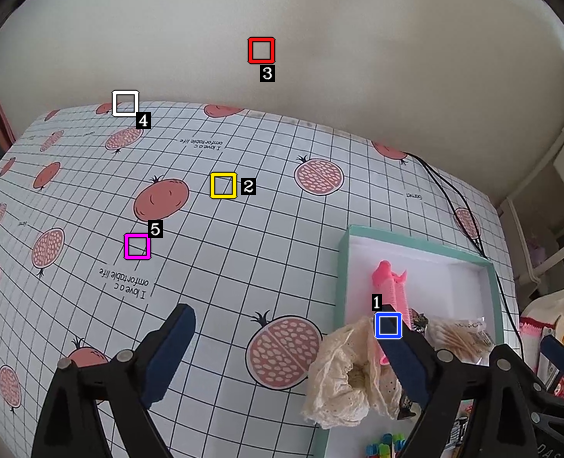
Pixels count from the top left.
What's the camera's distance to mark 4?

37.7 cm.

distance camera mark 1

9.1 cm.

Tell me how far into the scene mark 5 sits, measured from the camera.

22.1 cm.

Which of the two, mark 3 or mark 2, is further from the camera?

Mark 3.

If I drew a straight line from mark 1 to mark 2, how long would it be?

23.9 cm.

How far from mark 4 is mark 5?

37.5 cm.

